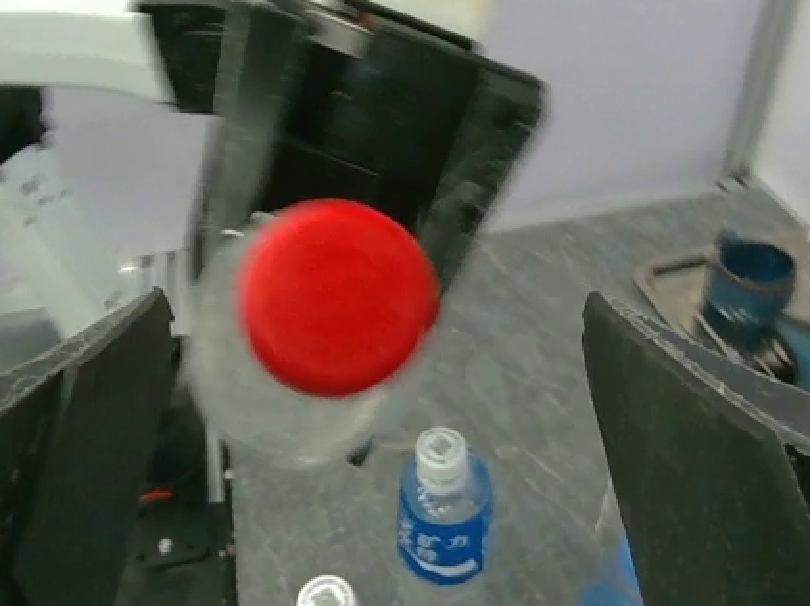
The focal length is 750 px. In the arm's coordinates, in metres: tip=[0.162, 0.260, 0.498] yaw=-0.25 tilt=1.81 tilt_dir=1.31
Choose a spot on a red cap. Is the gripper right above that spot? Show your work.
Red cap: pixel (340, 294)
Going straight down, the gripper lands: below the picture
Gap right in the picture ~ -0.004 m
Gap up in the picture ~ -0.024 m (measured parallel to the ground, though from here the point appears above the landing spot)
Picture right, in the arm's axes = (cos(yaw), sin(yaw)) = (cos(-0.25), sin(-0.25)) = (0.969, -0.247)
Picture up, in the arm's axes = (-sin(yaw), cos(yaw)) = (0.247, 0.969)
Move = gap right * picture right + gap up * picture up = -0.004 * (0.969, -0.247) + (-0.024) * (0.247, 0.969) = (-0.010, -0.022) m
Target = tip + move = (0.162, 0.260) + (-0.010, -0.022) = (0.152, 0.238) m
Distance to move = sqrt((-0.010)**2 + (-0.022)**2) = 0.024 m
Lined up (within 0.02 m)? 0.024 >= 0.02, so no
